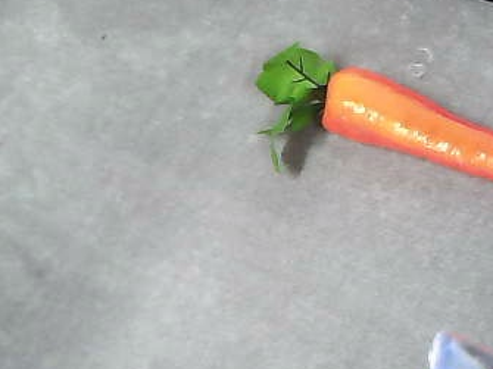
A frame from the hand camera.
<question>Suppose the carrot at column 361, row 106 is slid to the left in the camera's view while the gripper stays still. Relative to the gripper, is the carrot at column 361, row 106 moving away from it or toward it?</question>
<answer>toward it</answer>
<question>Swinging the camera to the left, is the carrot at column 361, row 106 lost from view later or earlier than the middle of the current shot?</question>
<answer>earlier</answer>
